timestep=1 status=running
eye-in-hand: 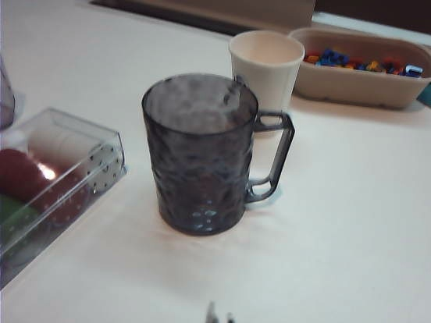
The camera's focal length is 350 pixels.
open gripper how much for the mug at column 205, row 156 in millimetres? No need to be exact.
102

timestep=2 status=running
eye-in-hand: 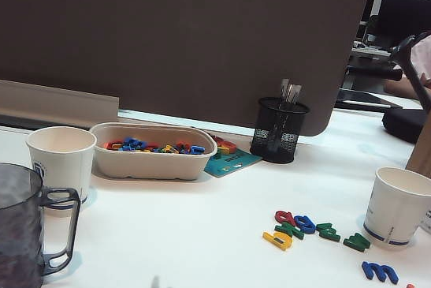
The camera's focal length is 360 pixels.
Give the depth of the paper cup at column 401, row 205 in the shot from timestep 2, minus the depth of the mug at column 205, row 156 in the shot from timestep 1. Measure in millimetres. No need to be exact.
192

